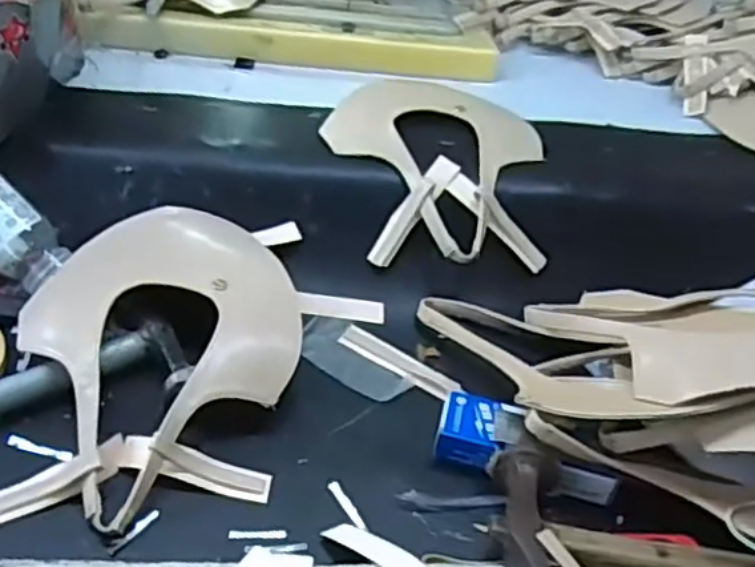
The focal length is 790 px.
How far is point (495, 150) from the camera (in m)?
0.60
